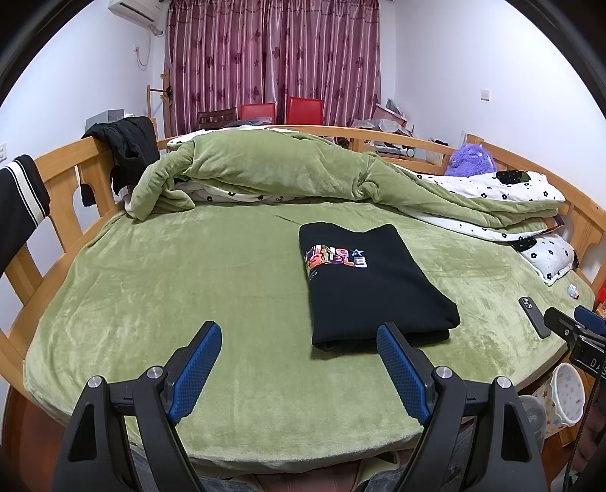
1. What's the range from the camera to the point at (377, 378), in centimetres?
31.3cm
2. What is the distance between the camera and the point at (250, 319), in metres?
0.403m
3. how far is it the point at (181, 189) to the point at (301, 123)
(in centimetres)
163.4cm
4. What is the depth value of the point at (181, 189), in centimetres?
80.7cm
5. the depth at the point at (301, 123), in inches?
76.9in
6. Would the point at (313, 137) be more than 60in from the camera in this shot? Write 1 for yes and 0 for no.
0
